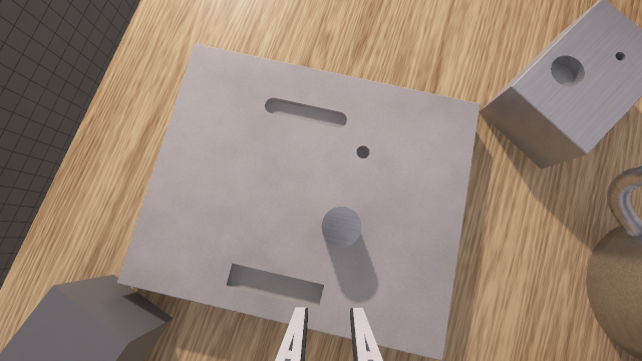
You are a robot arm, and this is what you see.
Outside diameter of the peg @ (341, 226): 0.8 inches
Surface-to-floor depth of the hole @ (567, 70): 0.3 inches
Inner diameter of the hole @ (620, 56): 0.2 inches
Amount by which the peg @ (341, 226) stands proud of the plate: 0.6 inches
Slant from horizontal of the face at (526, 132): 90 degrees
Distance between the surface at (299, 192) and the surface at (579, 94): 6.3 inches
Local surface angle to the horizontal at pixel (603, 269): 90 degrees
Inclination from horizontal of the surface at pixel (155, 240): 0 degrees
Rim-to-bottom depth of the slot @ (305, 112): 0.2 inches
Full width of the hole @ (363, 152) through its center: 0.3 inches
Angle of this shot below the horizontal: 80 degrees
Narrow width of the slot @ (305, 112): 0.4 inches
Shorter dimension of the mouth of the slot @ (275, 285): 0.5 inches
